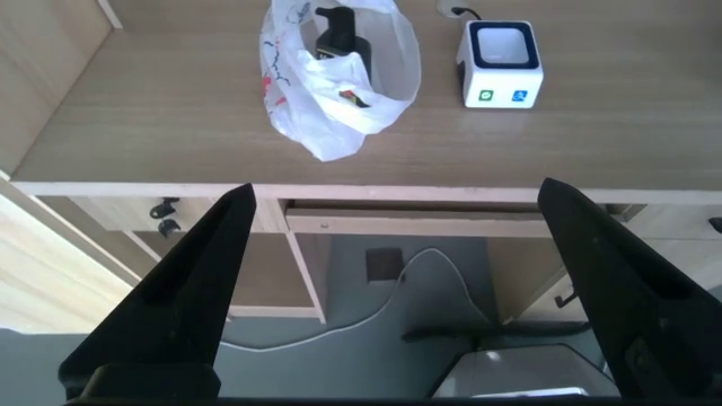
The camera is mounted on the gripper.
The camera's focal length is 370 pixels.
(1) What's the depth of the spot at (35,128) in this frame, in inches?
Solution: 19.2 in
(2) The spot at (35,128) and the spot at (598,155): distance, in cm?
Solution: 71.5 cm
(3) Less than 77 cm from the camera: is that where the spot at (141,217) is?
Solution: Yes
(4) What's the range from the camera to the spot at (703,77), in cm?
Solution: 54.1 cm
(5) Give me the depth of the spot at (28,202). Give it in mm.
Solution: 486 mm
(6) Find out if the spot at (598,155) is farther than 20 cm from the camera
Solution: Yes
